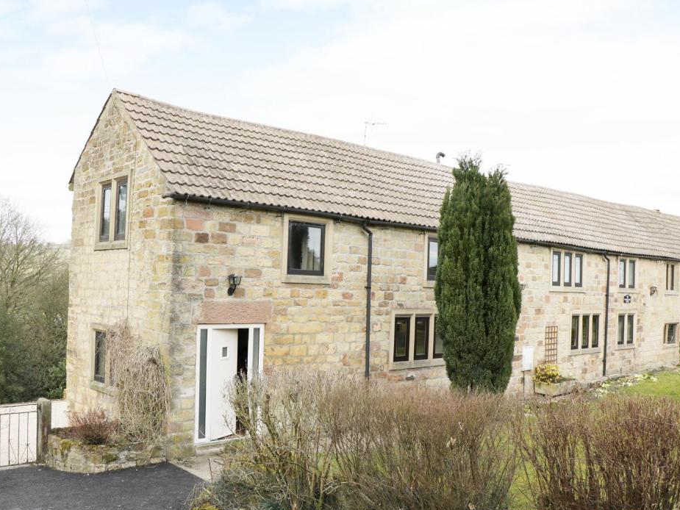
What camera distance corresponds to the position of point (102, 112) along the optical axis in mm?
13868

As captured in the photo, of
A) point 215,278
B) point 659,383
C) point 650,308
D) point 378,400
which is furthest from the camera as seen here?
point 650,308

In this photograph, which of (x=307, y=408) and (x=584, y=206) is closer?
(x=307, y=408)

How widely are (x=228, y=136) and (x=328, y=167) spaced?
2.51 metres

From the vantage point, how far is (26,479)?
33.5ft

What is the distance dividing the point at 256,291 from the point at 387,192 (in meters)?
4.93

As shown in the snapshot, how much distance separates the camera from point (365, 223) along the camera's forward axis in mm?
13889

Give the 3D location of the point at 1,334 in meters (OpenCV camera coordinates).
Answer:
(-13.64, 3.22, 25.15)

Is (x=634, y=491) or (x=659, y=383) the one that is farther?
(x=659, y=383)

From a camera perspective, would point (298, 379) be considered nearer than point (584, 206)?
Yes

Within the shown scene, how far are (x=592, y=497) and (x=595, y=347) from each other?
54.1 feet

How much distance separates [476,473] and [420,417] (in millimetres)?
727

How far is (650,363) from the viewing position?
23330mm

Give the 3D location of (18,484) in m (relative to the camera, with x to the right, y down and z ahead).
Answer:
(-5.13, 3.66, 9.91)

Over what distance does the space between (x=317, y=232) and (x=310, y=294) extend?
134cm

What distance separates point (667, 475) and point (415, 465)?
7.21 feet

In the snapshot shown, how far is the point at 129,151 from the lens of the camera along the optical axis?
41.8 feet

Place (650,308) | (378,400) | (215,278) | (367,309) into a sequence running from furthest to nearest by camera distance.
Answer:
1. (650,308)
2. (367,309)
3. (215,278)
4. (378,400)

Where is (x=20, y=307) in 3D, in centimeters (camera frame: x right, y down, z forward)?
(-1451, 239, 2830)

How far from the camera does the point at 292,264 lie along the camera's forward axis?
41.6 ft

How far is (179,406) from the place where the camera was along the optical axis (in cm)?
1104

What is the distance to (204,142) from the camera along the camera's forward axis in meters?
13.0

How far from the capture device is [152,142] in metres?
12.0
